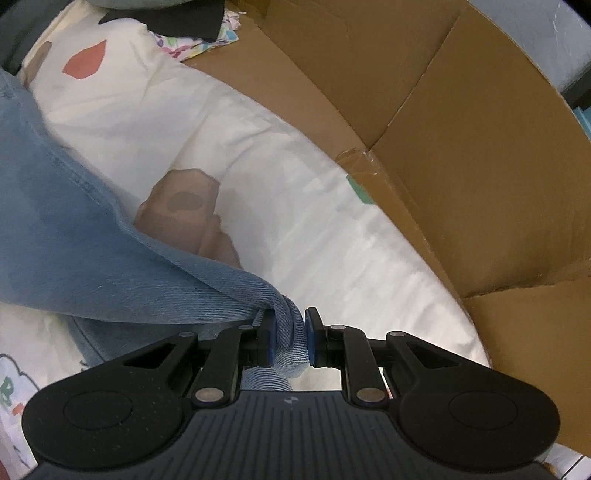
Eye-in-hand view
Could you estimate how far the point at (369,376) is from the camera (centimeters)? 6.5 centimeters
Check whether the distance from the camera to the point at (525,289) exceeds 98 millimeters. Yes
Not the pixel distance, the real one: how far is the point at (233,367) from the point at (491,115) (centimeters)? 22.5 centimeters
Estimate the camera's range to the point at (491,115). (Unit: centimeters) 14.6 centimeters
